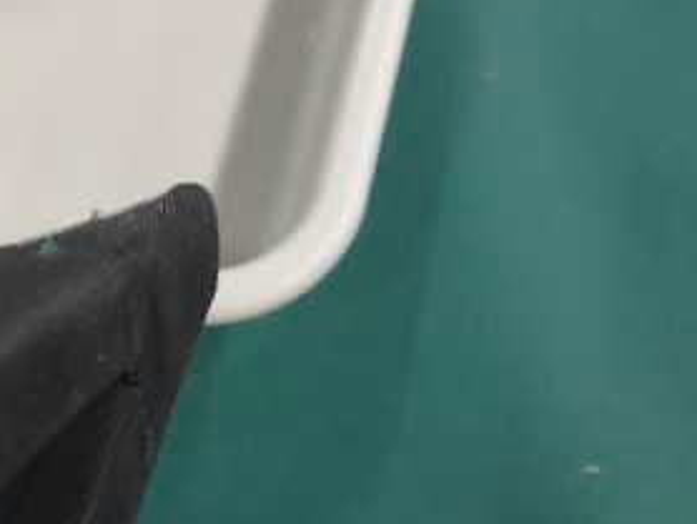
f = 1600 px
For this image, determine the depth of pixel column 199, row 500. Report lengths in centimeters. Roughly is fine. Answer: It's roughly 34 cm from the lens.
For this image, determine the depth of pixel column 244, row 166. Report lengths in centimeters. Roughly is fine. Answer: It's roughly 37 cm from the lens.
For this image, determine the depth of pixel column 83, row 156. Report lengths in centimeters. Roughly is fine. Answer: It's roughly 38 cm from the lens.
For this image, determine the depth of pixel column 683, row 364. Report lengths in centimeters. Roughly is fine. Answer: It's roughly 35 cm from the lens.
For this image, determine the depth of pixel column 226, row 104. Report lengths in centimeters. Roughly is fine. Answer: It's roughly 38 cm from the lens.
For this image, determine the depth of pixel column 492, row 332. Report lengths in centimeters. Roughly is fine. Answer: It's roughly 35 cm from the lens.
